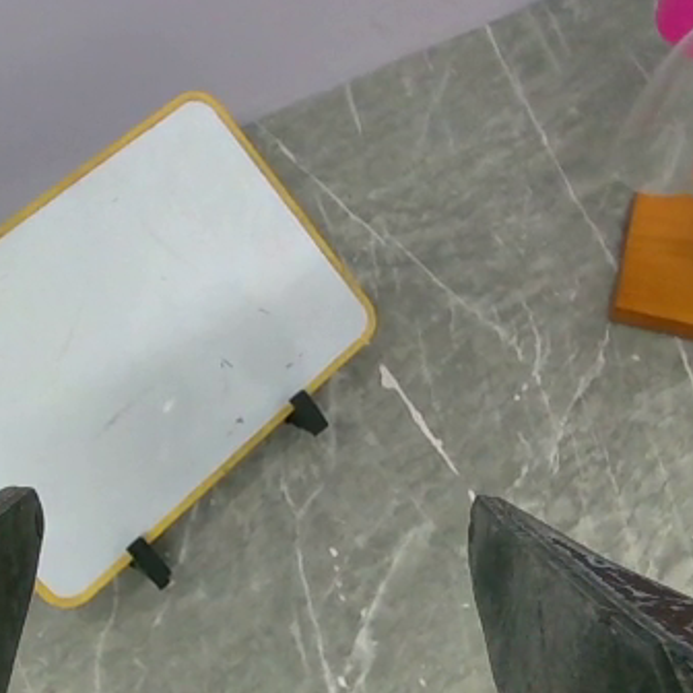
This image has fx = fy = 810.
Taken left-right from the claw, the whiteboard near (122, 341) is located 9.3 cm to the left.
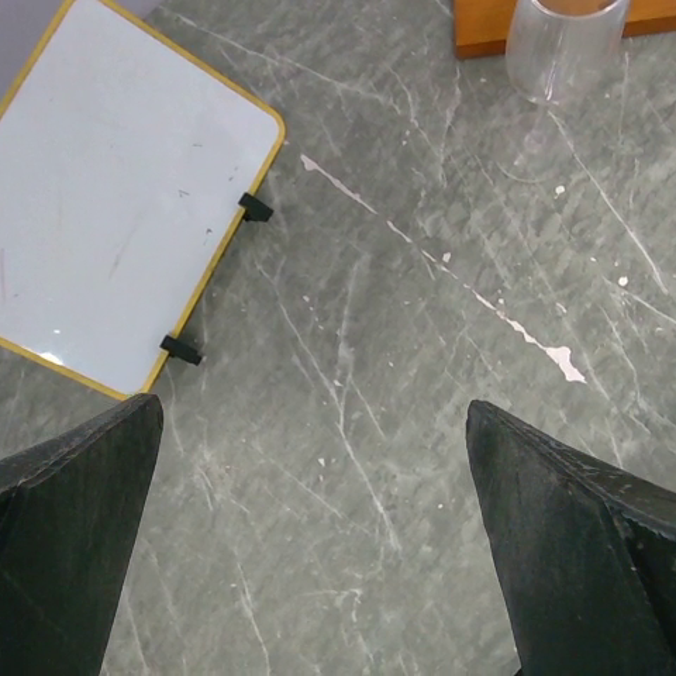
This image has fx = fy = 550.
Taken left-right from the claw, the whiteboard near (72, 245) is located 21.0 cm to the left.
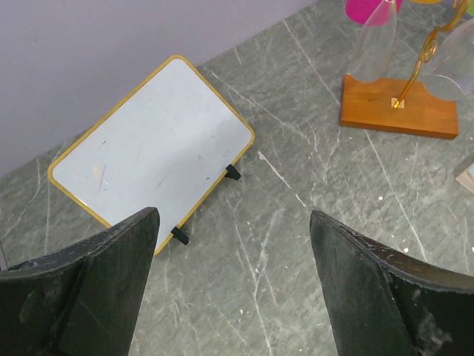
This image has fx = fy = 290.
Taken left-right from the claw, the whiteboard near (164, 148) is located 12.7 cm to the left.
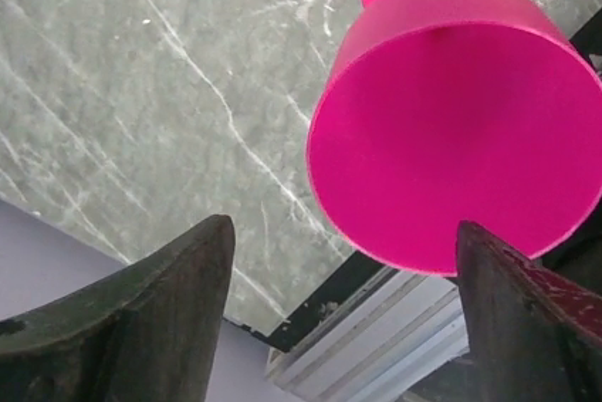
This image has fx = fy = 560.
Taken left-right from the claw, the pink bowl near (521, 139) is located 5.7 cm to the right.
